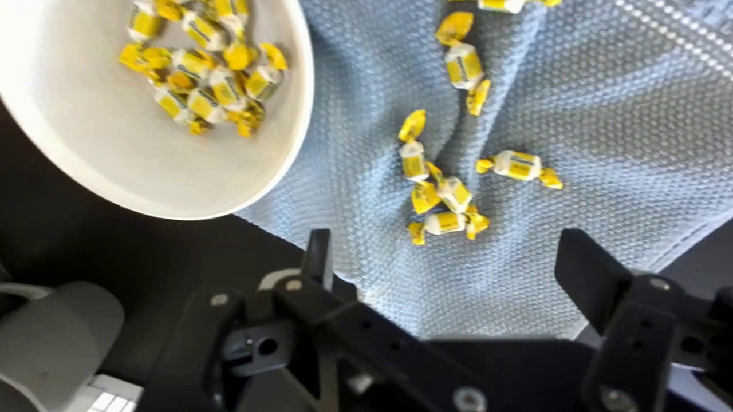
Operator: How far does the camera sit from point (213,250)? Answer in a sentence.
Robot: Point (213,250) is at a depth of 34.1 centimeters.
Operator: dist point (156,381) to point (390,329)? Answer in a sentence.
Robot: Point (156,381) and point (390,329) are 4.8 centimeters apart.
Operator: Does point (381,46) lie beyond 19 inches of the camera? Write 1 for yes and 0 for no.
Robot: 0
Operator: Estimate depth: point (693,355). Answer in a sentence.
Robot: Point (693,355) appears at a camera distance of 11.5 centimeters.
